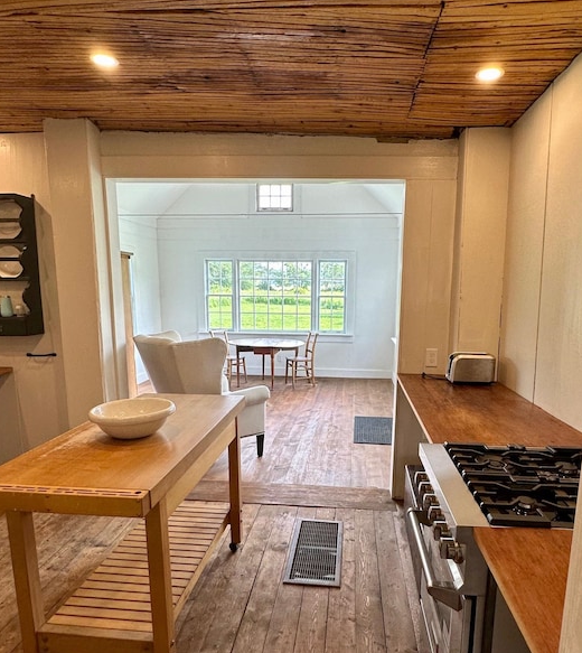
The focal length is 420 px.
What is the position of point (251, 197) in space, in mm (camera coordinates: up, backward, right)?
(2147, -7007, -673)

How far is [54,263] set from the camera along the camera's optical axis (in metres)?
2.79

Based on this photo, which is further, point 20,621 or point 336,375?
point 336,375

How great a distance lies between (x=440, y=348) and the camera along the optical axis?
2.84 m

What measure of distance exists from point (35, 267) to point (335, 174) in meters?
2.09

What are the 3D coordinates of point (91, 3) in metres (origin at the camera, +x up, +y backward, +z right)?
(1.08, -1.40, -0.67)

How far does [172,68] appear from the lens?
188 cm

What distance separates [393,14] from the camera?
4.87 ft

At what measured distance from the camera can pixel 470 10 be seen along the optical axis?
1461mm

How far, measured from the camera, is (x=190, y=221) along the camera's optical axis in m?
7.20

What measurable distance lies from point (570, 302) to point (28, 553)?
7.58ft

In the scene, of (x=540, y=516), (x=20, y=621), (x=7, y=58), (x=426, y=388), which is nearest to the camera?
(x=540, y=516)

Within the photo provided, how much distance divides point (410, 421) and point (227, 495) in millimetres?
1371

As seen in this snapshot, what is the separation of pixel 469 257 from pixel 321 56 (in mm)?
1450

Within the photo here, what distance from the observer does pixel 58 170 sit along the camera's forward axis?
2.58 meters

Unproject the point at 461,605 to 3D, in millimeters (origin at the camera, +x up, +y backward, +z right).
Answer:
(-702, -1061, 428)

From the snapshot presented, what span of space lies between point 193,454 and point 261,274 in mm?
5868

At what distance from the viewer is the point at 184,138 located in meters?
2.73

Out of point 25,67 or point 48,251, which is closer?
point 25,67

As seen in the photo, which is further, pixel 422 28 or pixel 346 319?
pixel 346 319

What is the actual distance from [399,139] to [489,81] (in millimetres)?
757

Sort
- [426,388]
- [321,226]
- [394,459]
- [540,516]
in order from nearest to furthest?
[540,516] → [426,388] → [394,459] → [321,226]

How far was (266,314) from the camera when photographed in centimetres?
742
